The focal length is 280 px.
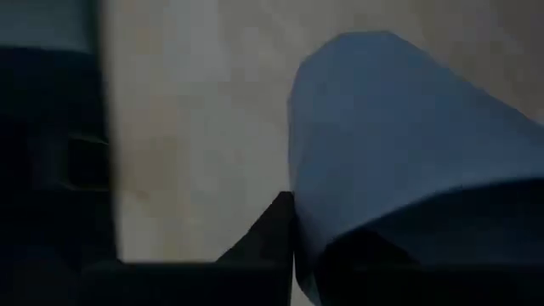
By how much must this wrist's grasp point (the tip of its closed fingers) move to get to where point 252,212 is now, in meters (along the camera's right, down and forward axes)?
(-0.027, 0.030, 0.121)

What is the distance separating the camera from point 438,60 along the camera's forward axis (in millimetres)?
222

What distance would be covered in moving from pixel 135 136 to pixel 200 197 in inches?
3.49

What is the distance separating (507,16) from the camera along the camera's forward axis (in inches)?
8.61

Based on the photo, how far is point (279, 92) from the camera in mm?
242

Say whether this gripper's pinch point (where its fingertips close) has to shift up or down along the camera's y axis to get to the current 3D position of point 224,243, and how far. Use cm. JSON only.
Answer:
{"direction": "down", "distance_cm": 5.6}

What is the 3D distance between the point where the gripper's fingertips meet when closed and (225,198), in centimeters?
13.8

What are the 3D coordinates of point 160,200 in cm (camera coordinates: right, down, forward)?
(-10.1, 4.1, 24.6)

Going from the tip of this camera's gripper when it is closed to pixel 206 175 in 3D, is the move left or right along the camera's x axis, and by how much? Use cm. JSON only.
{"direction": "left", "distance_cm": 6.8}

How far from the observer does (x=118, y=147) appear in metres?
0.260

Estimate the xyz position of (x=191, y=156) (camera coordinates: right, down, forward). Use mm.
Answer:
(-73, 2, 247)

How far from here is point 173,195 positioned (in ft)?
0.803

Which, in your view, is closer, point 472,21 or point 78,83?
point 472,21

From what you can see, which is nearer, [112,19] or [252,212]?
[252,212]

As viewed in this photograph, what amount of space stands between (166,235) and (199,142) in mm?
87

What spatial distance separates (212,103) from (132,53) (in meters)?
0.105

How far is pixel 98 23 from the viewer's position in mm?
288

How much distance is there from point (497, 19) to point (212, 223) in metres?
0.286

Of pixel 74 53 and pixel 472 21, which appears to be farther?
pixel 74 53

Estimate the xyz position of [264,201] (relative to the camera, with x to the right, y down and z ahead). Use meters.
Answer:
(-0.007, 0.039, 0.230)

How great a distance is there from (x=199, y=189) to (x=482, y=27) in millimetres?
269

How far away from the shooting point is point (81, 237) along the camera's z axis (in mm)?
250

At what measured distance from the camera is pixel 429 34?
0.745 feet

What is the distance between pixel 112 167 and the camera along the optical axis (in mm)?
245

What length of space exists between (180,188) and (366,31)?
0.695 feet
